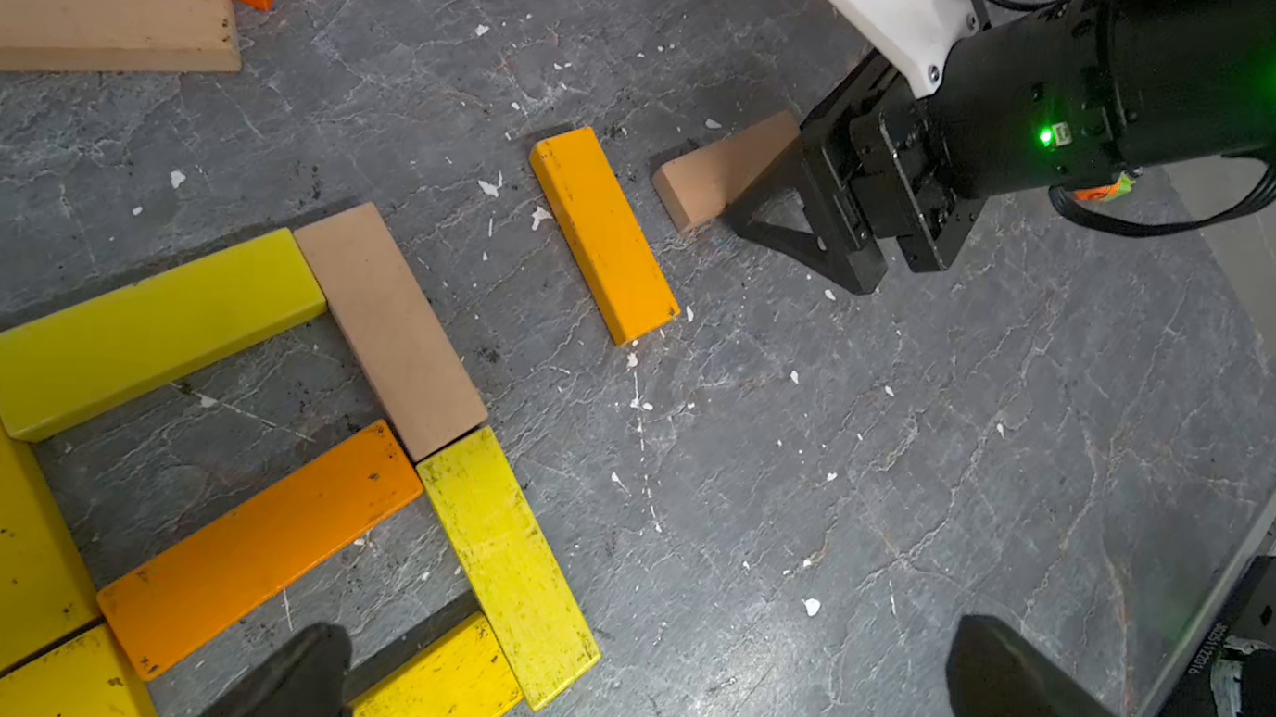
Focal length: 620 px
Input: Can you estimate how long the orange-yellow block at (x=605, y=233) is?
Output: 9.0 cm
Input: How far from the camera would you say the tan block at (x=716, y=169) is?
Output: 30.4 cm
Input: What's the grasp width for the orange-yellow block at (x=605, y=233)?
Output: 3.2 cm
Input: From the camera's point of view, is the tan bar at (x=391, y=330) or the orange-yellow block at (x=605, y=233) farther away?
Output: the orange-yellow block
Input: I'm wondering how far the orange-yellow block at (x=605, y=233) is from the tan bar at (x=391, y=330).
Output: 9.4 cm
